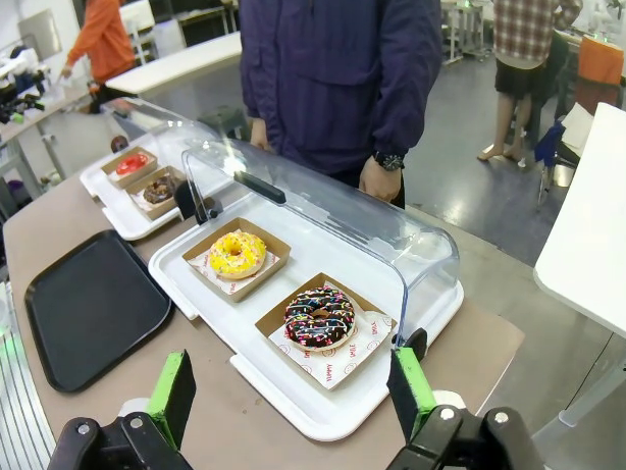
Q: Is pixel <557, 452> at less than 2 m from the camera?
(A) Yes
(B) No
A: A
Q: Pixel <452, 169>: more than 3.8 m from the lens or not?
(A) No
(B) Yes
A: A
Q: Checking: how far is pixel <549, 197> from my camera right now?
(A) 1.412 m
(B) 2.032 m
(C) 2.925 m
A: B
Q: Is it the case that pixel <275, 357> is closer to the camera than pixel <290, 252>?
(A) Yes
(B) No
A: A
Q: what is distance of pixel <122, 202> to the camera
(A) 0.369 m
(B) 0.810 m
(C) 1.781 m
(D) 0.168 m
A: B
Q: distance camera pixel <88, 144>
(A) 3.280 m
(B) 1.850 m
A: A
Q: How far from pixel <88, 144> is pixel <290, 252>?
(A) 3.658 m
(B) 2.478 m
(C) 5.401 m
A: A
